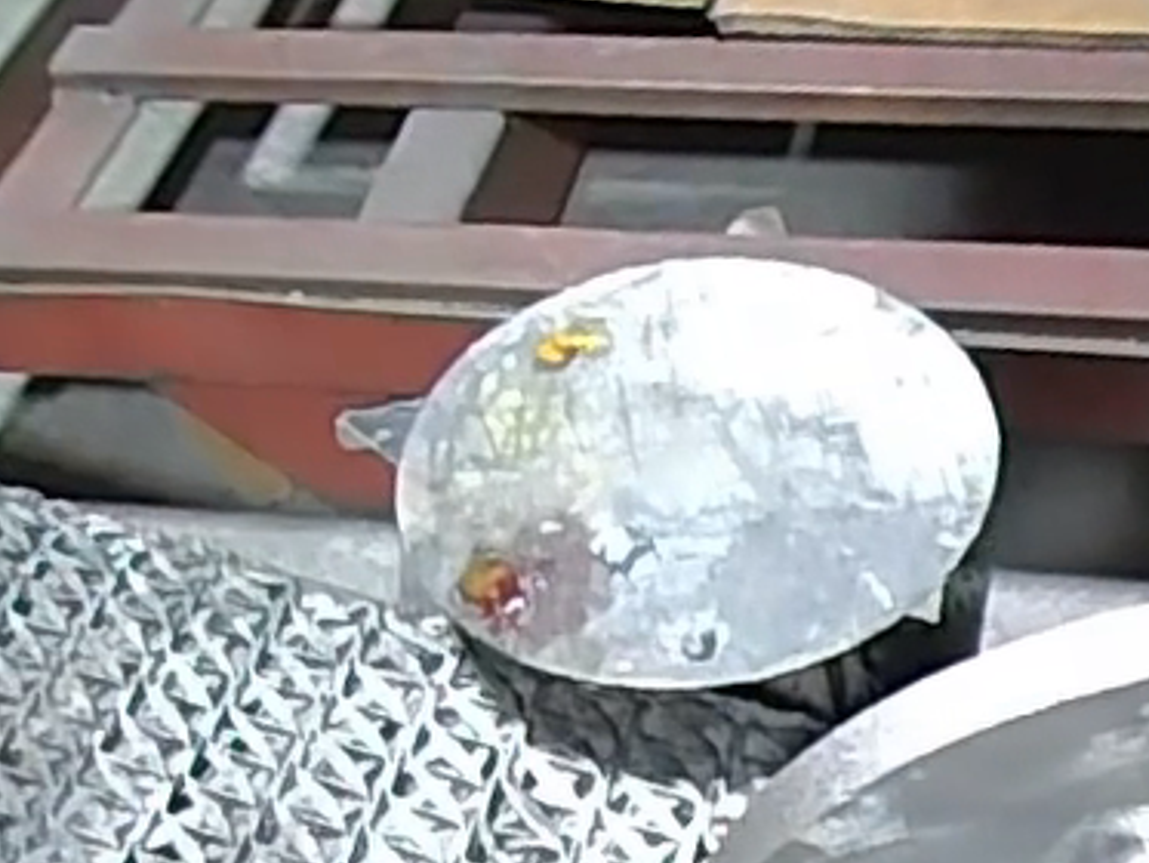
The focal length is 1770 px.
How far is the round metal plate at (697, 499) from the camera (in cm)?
50.6
